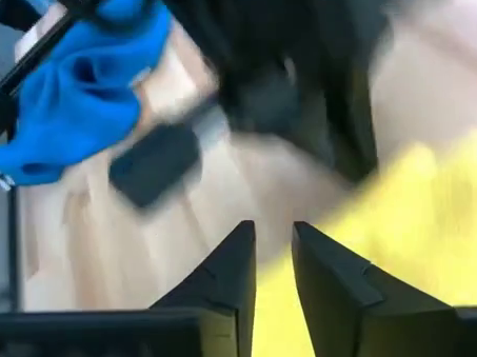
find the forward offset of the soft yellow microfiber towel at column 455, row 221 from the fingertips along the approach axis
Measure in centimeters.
Roughly 2.4 centimeters ahead of the tips.

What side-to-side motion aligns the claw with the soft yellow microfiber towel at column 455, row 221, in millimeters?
Best guess: 71 millimeters to the right.

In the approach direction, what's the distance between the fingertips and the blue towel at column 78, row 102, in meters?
Estimated 0.247 meters.

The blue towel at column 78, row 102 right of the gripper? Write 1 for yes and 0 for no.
0

